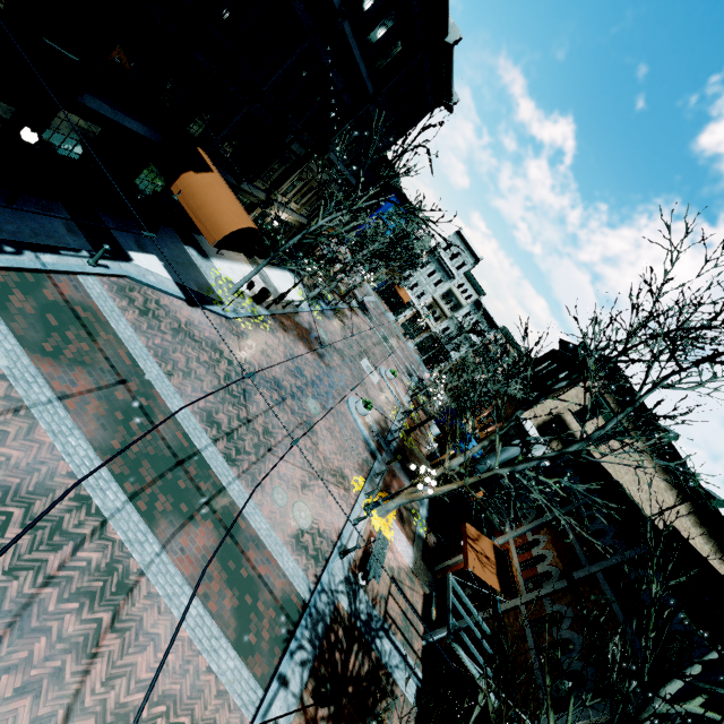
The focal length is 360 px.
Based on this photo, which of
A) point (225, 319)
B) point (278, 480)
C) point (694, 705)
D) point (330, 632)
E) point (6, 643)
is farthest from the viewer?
point (225, 319)

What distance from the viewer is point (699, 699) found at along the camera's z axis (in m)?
5.14

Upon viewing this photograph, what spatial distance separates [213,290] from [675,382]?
58.8 ft

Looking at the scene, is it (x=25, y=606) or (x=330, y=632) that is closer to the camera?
(x=25, y=606)

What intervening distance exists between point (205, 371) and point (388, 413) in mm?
16060

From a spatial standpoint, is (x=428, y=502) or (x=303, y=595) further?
(x=428, y=502)

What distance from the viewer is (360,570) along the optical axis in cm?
1338

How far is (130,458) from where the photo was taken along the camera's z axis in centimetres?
883

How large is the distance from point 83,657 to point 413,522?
15.5 metres

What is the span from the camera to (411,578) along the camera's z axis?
15.9 meters

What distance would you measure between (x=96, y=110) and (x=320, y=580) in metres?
14.8

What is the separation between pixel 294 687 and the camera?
28.8ft

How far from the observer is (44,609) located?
612 centimetres

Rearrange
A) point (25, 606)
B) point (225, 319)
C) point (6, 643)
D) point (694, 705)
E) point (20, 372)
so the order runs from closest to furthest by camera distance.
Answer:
point (694, 705) → point (6, 643) → point (25, 606) → point (20, 372) → point (225, 319)

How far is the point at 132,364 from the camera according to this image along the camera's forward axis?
10.5 meters

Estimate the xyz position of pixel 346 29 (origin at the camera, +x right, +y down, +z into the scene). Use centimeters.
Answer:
(-52, -1124, 1225)

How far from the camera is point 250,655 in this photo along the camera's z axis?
8477 millimetres

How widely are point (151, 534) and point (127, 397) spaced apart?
3.64 m

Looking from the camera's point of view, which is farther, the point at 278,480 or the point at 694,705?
the point at 278,480

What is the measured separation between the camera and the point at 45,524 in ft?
22.2

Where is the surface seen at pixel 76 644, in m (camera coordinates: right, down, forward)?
(-4.89, 4.83, 6.19)

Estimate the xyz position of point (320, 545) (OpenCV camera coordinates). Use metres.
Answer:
(-1.44, 6.39, 12.59)

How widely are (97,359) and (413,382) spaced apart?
103ft
